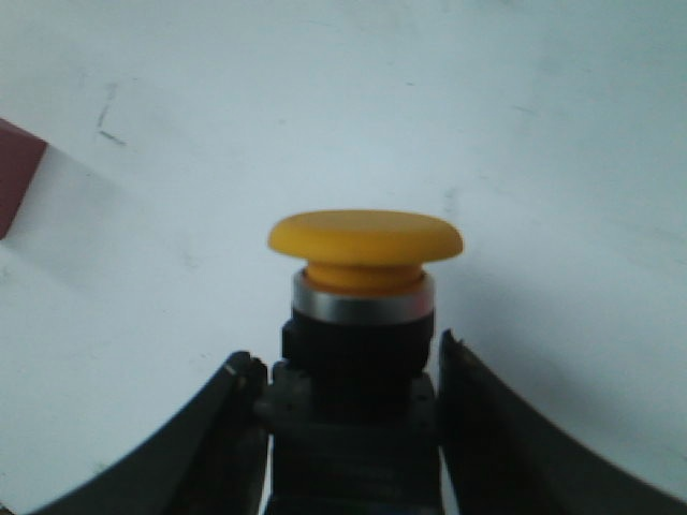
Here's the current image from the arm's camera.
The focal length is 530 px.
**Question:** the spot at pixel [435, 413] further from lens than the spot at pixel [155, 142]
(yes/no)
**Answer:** no

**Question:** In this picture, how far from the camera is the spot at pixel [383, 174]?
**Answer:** I'd say 250 millimetres.

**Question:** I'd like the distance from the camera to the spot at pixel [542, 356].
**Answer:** I'd estimate 232 millimetres.

